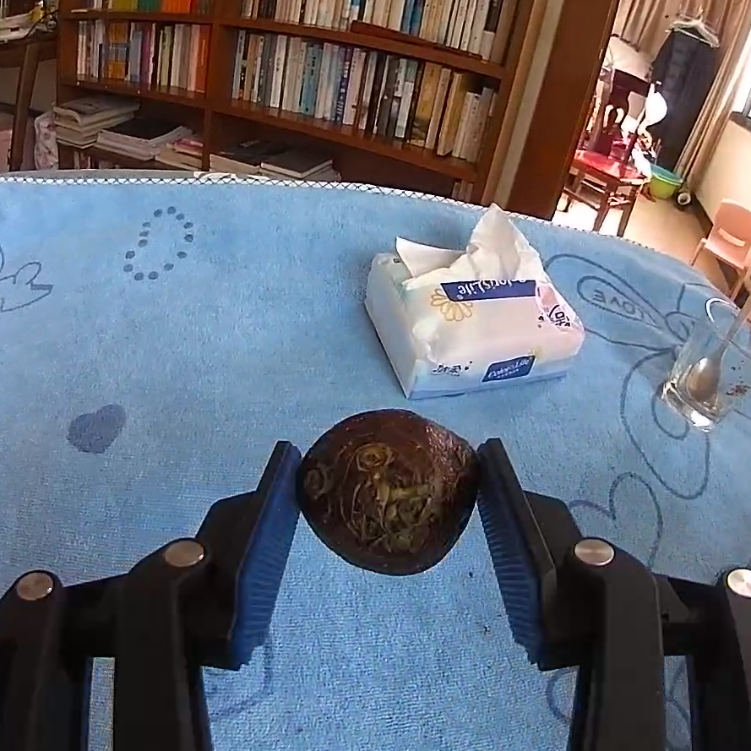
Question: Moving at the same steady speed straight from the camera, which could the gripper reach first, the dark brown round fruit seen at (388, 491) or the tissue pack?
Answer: The dark brown round fruit

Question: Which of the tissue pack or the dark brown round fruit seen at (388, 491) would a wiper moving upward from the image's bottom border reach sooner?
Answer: The dark brown round fruit

